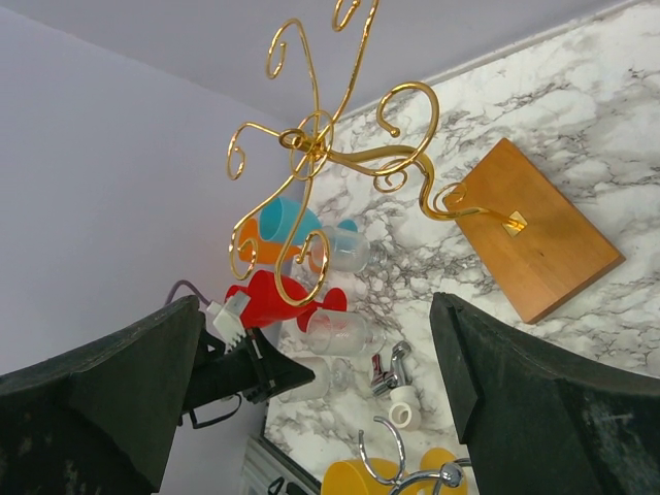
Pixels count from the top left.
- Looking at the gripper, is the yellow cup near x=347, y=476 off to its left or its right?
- Right
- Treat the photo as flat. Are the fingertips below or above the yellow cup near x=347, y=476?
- Above
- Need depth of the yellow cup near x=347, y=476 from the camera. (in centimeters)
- 44.2 centimetres
